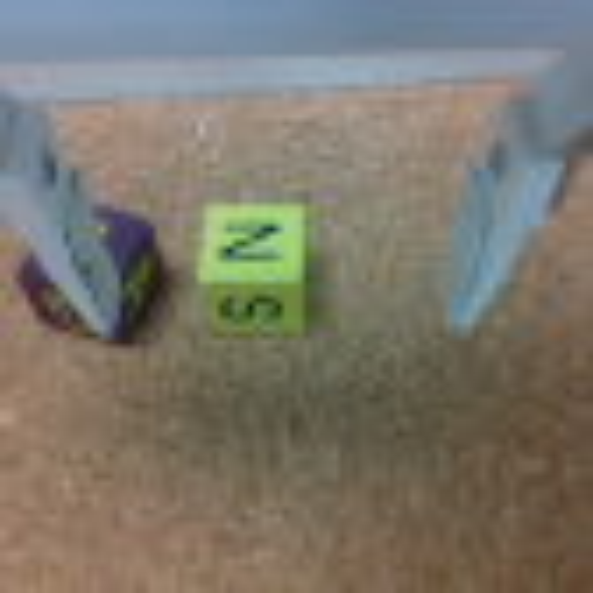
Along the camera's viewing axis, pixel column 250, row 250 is 25.4cm out.
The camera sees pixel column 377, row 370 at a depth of 26.3cm.
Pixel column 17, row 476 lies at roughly 24.4cm from the camera.
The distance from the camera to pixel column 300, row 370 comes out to 26.4cm.
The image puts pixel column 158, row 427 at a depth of 25.2cm.
